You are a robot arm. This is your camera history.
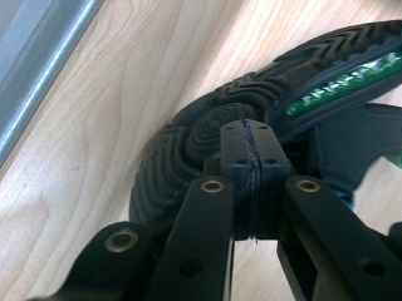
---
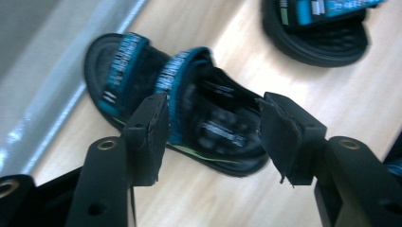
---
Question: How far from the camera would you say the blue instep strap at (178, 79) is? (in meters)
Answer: 0.150 metres

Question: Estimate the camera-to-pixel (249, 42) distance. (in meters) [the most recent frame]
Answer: 0.217 metres

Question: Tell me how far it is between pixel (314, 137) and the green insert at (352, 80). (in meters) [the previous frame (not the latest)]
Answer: 0.034 metres

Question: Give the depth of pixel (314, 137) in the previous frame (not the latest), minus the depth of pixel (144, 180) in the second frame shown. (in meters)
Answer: 0.059 metres

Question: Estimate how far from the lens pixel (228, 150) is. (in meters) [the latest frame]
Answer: 0.168 metres

